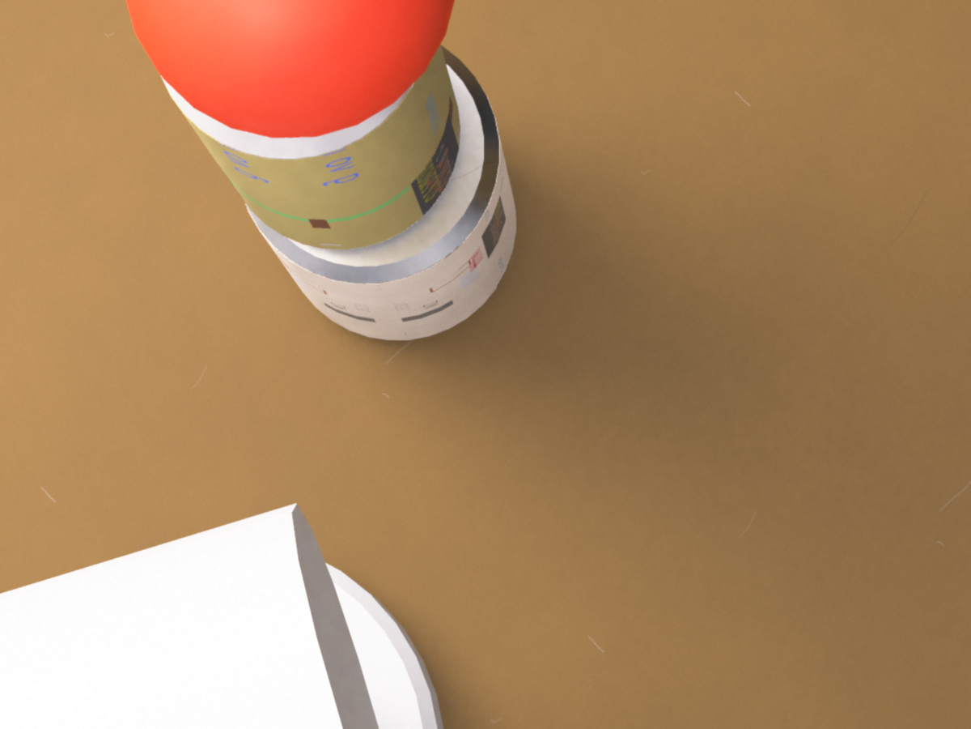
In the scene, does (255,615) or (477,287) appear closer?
(255,615)

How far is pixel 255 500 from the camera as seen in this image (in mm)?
875

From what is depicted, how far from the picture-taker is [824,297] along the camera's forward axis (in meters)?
0.87

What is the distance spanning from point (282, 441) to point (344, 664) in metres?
0.17

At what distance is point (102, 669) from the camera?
674mm

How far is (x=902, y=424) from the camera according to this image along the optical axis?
2.844 feet

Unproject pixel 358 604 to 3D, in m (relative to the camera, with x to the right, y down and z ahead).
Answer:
(-0.038, 0.072, 0.833)

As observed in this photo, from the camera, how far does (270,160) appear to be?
65.9 cm

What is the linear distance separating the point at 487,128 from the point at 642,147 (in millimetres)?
118

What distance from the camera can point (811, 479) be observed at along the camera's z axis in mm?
866

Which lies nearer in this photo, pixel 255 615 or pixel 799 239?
pixel 255 615

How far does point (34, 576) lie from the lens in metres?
0.88

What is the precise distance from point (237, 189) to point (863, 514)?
0.24 metres

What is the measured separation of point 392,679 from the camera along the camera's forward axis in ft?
2.72

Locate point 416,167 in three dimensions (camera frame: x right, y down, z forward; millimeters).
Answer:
(-18, -51, 718)

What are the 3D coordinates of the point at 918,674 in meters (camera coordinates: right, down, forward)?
(0.133, 0.095, 0.855)

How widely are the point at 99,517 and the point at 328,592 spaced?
16.4cm

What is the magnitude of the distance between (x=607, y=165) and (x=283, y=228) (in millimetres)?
162

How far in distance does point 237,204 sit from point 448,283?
0.355 ft

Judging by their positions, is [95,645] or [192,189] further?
[192,189]

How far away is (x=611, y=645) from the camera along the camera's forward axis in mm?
862
